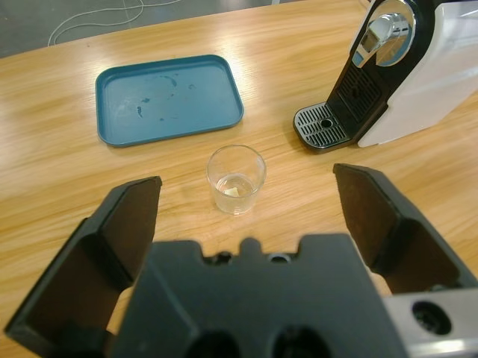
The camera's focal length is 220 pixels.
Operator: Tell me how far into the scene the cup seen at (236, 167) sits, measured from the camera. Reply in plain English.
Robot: Relative to the camera, the cup seen at (236, 167) sits at a depth of 35.5 centimeters.
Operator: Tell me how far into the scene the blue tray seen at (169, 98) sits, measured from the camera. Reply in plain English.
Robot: Relative to the camera, the blue tray seen at (169, 98) sits at a depth of 39.5 centimeters.
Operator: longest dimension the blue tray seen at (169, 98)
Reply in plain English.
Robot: At its longest, the blue tray seen at (169, 98) measures roughly 24.3 centimeters.
